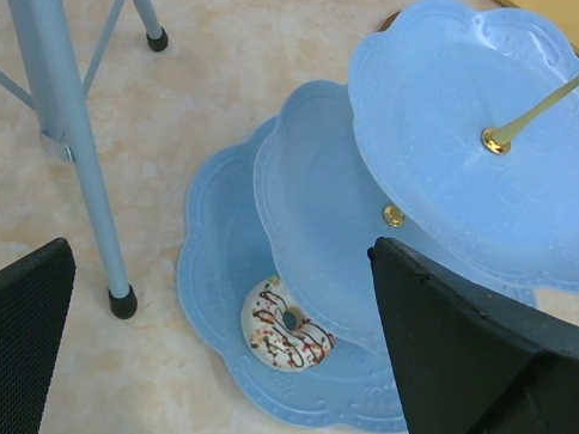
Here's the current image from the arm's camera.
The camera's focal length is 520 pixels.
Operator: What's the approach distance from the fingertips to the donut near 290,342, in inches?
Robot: About 2.6 inches along the axis.
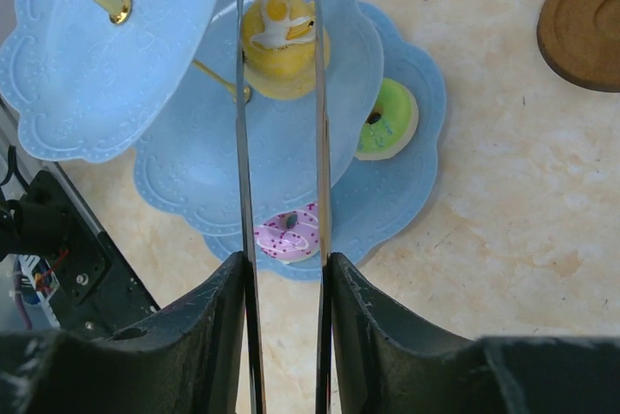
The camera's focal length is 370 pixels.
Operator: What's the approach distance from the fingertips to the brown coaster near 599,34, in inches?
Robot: About 7.3 inches along the axis.
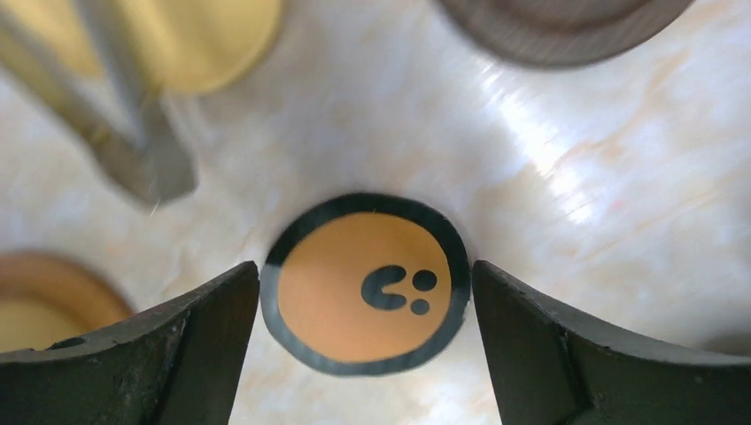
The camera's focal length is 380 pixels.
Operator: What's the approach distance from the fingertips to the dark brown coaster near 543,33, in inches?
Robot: About 1.5 inches along the axis.
